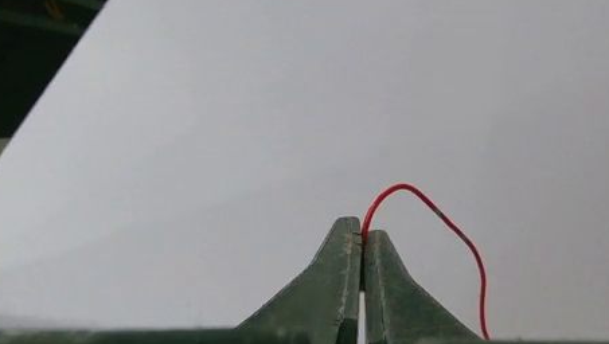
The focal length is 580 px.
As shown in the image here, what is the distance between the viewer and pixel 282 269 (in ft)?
2.073

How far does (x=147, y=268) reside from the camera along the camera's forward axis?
0.661 m

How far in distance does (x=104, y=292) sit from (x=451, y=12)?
48.2cm

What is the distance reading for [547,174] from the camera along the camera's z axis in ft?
1.858

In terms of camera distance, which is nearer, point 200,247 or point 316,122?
point 316,122

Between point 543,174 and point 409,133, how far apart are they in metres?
0.143

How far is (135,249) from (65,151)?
0.131 metres

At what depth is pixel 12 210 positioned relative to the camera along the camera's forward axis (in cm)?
68.2

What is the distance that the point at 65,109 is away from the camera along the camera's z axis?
65.6 cm

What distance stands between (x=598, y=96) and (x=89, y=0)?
2512 millimetres

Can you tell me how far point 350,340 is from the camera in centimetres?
7.6

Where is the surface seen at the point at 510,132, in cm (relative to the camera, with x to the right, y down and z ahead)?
(20.9, -4.0, 56.9)

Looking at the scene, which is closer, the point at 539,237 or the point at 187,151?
the point at 539,237

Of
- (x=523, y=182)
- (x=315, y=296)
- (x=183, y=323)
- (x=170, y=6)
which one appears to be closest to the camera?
(x=315, y=296)

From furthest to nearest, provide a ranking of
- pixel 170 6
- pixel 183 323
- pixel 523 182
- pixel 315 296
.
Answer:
pixel 183 323, pixel 170 6, pixel 523 182, pixel 315 296

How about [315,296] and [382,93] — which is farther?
[382,93]

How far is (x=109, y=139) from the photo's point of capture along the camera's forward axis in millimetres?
651

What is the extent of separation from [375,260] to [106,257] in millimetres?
605

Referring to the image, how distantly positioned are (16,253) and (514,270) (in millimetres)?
548

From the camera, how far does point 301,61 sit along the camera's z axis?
0.602 meters

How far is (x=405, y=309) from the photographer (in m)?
0.089

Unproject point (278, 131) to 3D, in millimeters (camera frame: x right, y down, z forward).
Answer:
(-25, -43, 615)

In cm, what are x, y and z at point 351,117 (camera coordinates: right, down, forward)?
(5.0, -5.6, 59.9)
